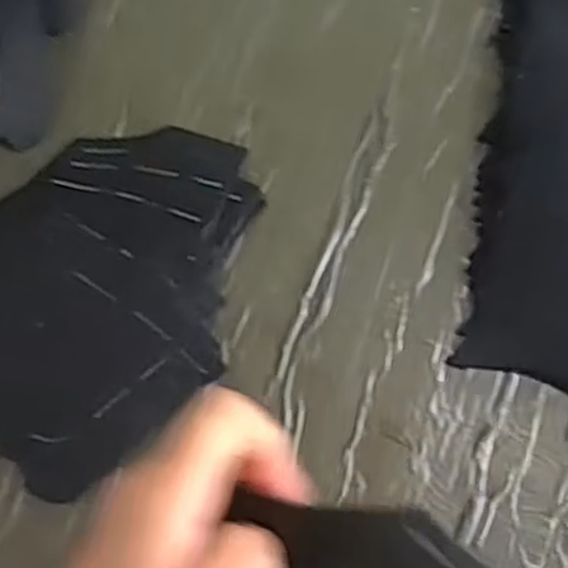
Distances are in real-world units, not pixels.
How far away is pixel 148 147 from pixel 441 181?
149 mm

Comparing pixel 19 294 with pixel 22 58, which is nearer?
pixel 19 294

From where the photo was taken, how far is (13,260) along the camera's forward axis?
0.402m

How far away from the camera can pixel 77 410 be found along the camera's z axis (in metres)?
0.381

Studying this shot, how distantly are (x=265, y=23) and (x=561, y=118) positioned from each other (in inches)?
6.67

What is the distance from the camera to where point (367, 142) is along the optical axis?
17.20 inches

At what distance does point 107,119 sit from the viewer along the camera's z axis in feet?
1.497

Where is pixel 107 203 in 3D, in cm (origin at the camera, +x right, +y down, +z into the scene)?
(-8.4, -3.7, 42.0)

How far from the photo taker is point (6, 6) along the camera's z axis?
0.441 metres

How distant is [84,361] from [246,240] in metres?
0.099

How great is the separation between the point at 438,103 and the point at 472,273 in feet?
0.318

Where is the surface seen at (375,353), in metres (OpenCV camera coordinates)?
(0.044, 0.033, 0.393)

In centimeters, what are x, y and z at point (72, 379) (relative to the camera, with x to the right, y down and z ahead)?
(-9.4, 4.4, 38.2)

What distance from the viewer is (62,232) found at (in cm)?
40.6

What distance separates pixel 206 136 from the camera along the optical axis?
0.444 meters

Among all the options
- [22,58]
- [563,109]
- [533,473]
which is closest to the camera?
[533,473]

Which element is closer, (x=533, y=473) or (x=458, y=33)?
(x=533, y=473)

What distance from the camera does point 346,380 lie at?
15.35 inches

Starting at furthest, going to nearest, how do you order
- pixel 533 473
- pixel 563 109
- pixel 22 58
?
pixel 22 58, pixel 563 109, pixel 533 473

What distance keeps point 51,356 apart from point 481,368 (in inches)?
7.75

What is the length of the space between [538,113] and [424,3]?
0.329 feet

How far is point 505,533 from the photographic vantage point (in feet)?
1.164
